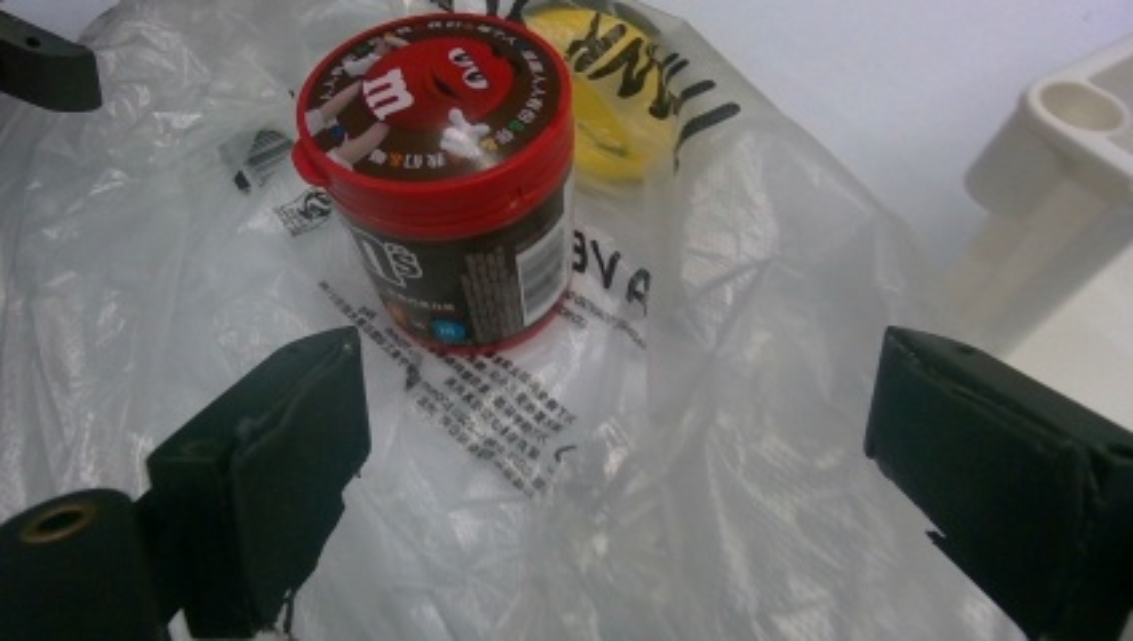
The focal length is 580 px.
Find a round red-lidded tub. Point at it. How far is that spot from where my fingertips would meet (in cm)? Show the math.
Where the fingertips would meet: pixel (611, 353), depth ≈ 11.2 cm
Round red-lidded tub: pixel (434, 148), depth ≈ 12.3 cm
Forward = object depth − fingertip depth = 12.3 − 11.2 = 1.1 cm
Right of the fingertips ≈ -3.7 cm
Down from the fingertips ≈ -4.3 cm
Distance = √(forward² + right² + down²) = √(1.1² + (-3.7)² + (-4.3)²) = 5.8 cm
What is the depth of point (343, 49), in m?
0.144
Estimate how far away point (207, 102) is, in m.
0.200
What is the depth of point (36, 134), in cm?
17.7
